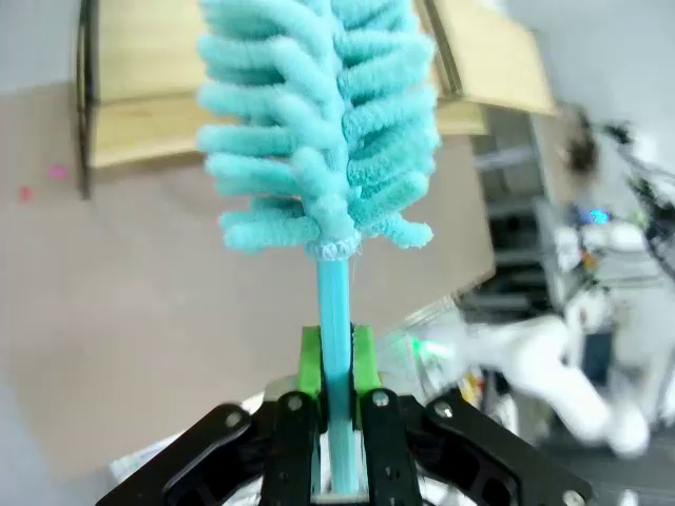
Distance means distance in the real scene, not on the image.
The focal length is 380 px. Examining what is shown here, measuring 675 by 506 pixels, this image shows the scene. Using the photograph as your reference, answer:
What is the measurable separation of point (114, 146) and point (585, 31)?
3678 mm

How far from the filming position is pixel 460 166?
102.7 centimetres

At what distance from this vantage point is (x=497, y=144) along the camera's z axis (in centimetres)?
278.7

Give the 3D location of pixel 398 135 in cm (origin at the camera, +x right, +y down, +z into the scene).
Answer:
(1.6, -3.4, 10.0)

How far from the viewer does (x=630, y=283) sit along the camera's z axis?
235.4 centimetres

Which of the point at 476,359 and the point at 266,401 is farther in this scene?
the point at 476,359

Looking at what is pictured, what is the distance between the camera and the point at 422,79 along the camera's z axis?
9.5cm

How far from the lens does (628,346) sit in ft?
7.961

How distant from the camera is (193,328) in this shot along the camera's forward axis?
0.581 m

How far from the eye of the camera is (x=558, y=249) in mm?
1756

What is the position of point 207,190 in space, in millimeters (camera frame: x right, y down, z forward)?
(-219, -114, 605)

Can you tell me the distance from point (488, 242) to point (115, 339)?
1003 mm

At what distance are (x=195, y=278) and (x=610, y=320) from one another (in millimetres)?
2764

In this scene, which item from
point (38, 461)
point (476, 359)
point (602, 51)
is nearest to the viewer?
point (38, 461)

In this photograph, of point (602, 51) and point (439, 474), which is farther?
point (602, 51)

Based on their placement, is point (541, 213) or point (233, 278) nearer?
point (233, 278)

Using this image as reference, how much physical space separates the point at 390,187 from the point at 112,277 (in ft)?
1.765

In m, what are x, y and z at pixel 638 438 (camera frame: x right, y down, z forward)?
(0.704, 0.422, 0.630)

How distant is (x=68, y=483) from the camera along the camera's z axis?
0.427 meters

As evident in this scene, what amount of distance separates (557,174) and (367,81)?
1991 mm

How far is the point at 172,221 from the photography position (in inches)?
22.39

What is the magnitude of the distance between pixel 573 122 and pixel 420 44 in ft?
8.135

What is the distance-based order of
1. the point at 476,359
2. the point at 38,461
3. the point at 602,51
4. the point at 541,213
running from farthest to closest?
the point at 602,51 > the point at 541,213 > the point at 476,359 > the point at 38,461
